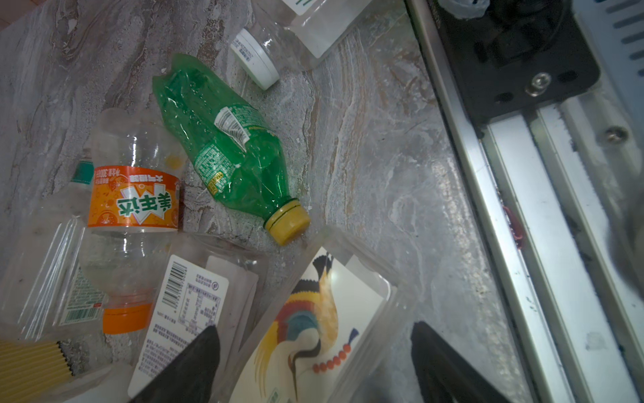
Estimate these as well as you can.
Between the spot at pixel x=87, y=162 and the spot at pixel x=173, y=374, the more distant from the lens is the spot at pixel x=87, y=162.
Relative to the camera, the spot at pixel x=178, y=126 sits at a depth of 17.6 centimetres.
Taking the spot at pixel x=552, y=160 as the reference, the spot at pixel x=180, y=189 is farther away by 7.4 centimetres.
Relative to the camera, the spot at pixel x=353, y=175 sits at a depth of 17.5 centimetres.
The estimated depth of the spot at pixel x=268, y=323 from the camera is 11.6 centimetres.
A string stretched from the spot at pixel x=173, y=374 to the spot at pixel x=180, y=189 would measure 18.4 centimetres.
